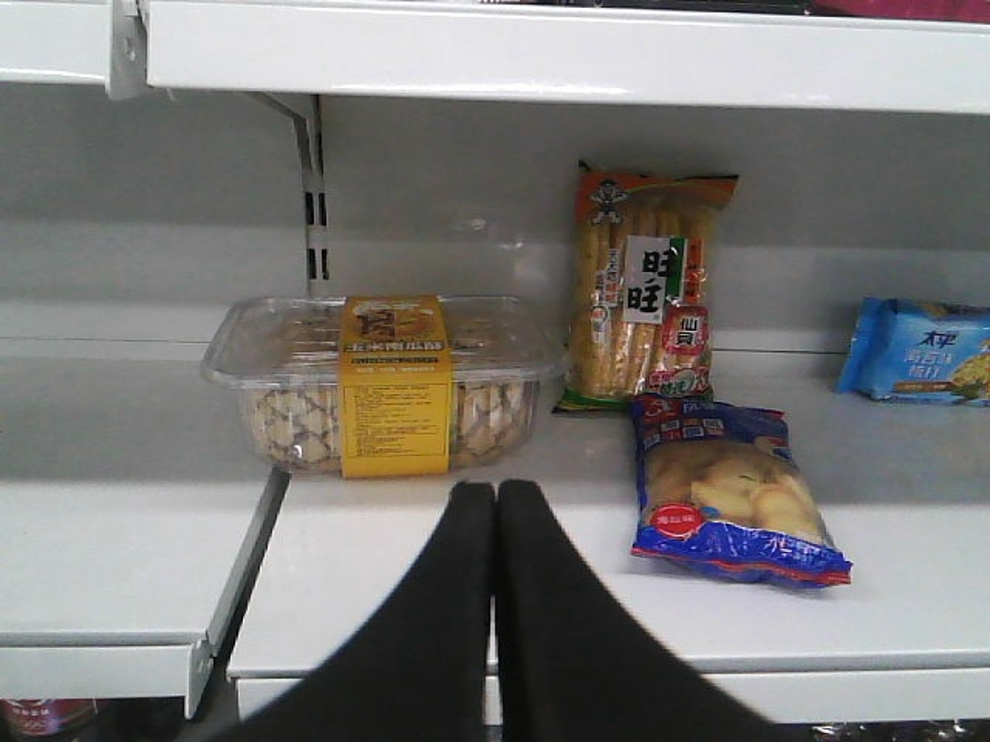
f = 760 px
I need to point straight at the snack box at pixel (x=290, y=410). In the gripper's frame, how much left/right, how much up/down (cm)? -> left 13.3, then down 15.0
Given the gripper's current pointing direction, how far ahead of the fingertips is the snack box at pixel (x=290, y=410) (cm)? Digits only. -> 35.7
